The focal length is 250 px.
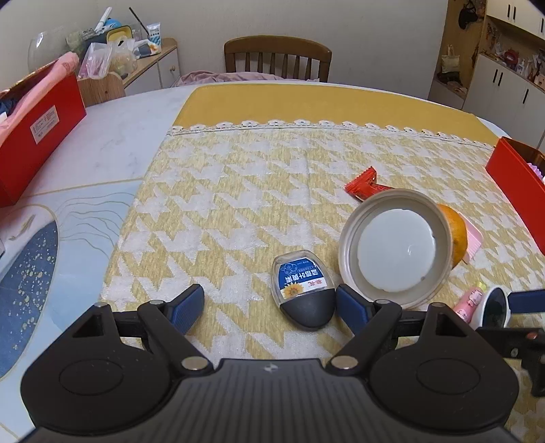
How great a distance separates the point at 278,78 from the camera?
817 mm

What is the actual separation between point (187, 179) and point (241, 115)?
0.154 m

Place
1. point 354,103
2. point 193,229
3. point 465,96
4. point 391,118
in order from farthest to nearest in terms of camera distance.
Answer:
point 465,96 → point 354,103 → point 391,118 → point 193,229

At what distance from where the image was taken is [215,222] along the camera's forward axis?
20.9 centimetres

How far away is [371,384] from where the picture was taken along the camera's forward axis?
0.048m

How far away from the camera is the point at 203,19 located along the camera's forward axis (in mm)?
774

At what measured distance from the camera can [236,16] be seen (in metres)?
0.784

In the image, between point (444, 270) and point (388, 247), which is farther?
point (388, 247)

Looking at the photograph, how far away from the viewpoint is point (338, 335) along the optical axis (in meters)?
0.149

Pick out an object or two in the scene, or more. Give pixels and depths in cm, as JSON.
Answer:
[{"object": "gold-rimmed round lid", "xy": [395, 245], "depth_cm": 14.5}, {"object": "small oval container", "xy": [302, 296], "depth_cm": 15.1}]

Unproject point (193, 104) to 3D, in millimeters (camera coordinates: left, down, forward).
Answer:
(126, -202, 372)

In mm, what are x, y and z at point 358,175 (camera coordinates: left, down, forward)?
(-93, -55, 255)

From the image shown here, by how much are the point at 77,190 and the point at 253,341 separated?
274 millimetres

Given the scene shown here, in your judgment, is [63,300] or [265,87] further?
[265,87]

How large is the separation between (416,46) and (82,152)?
1.418 m

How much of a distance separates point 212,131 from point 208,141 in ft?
0.088

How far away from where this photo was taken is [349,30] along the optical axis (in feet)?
2.786

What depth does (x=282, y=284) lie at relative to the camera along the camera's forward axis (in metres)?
0.158
